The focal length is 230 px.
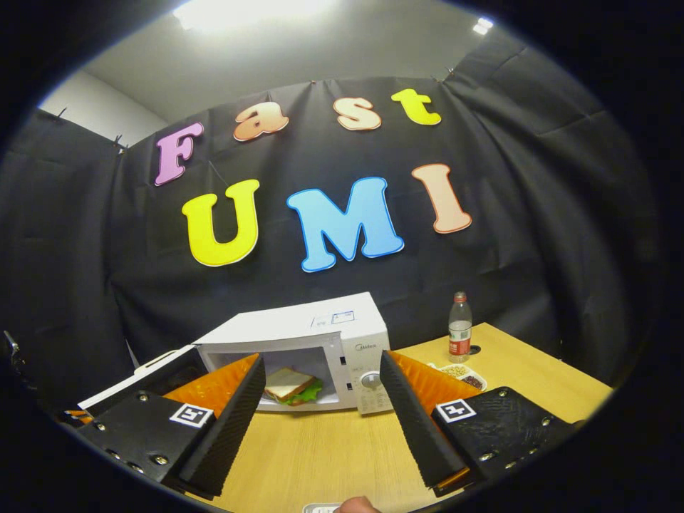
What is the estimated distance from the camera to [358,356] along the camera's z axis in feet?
1.161

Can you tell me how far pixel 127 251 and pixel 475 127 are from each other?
170.0 cm

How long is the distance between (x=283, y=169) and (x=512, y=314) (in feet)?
3.514

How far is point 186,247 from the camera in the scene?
70.2 centimetres

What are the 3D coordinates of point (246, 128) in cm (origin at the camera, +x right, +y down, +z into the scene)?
(-37.8, -60.6, 74.6)

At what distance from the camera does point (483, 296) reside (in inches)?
28.03

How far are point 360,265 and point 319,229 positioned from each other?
186mm

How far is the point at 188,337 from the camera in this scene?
69.0 cm

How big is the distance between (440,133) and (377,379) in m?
1.004

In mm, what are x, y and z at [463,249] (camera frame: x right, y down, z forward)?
(433, -32, 731)

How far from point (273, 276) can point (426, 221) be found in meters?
0.557

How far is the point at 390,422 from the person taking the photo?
1.112 ft

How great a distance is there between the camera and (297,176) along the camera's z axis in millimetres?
743

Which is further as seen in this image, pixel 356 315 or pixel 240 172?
pixel 240 172

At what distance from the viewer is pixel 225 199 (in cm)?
72.3

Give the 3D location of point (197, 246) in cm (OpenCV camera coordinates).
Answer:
(-52.0, -4.5, 70.5)

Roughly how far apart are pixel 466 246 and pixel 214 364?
85.6cm

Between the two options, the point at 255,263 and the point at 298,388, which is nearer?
the point at 298,388

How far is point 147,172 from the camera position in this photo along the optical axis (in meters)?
0.706

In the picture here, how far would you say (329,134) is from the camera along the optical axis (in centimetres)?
76.2

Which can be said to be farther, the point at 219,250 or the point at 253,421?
the point at 219,250
